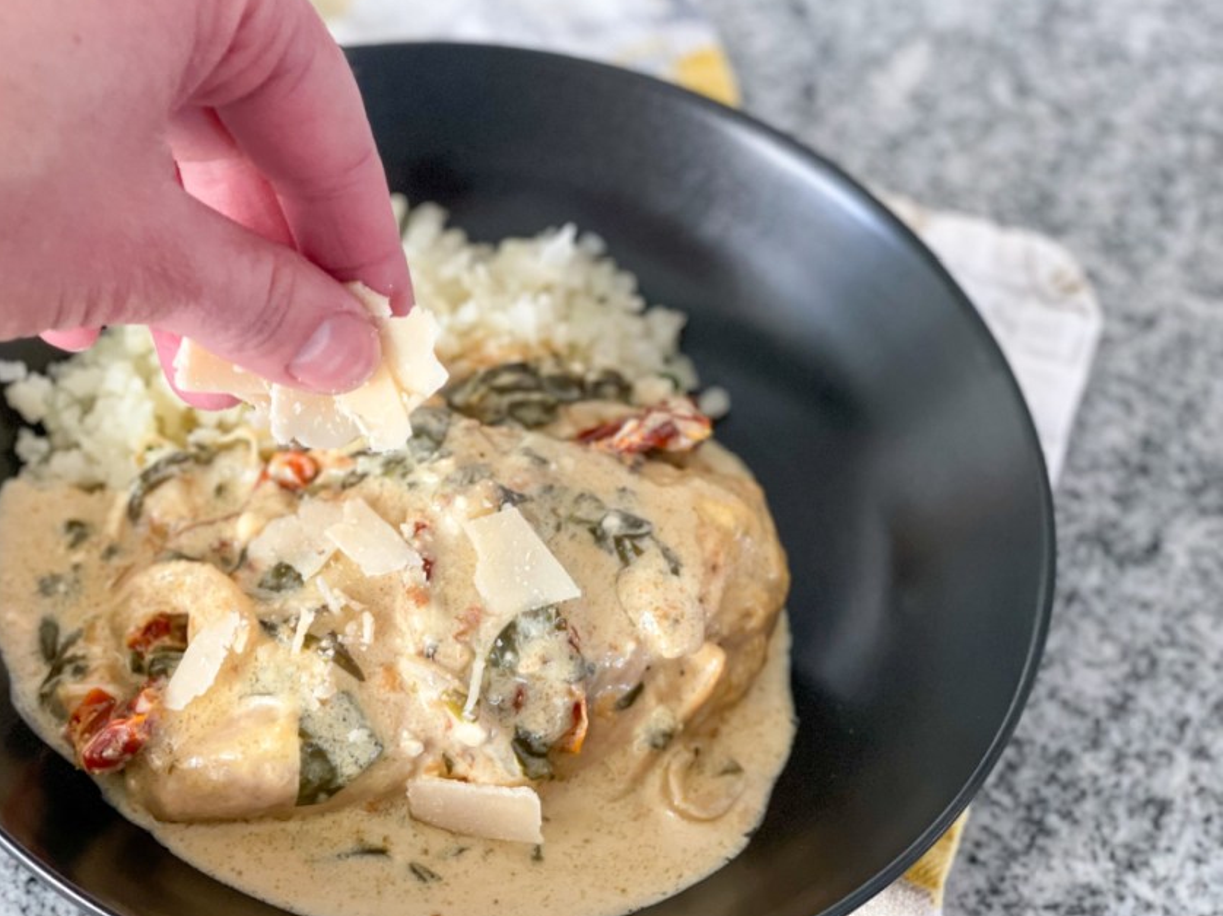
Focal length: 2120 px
true distance the sun-dried tomato at x=653, y=431 to the spot at x=41, y=705 - 13.3 cm.
true distance the spot at x=1214, y=496 to the food in bowl at x=412, y=613 - 20.5 cm.
true distance the cauliflower rice at x=450, y=280 to the creamy white sauce at x=375, y=832 - 13.6 cm.
true distance the spot at x=407, y=603 to the spot at x=758, y=407 - 11.0 cm.
the cauliflower rice at x=450, y=280 z distance from camera - 46.8 cm.
closest between the spot at x=1214, y=496 and the creamy white sauce at x=375, y=832 - The creamy white sauce at x=375, y=832.
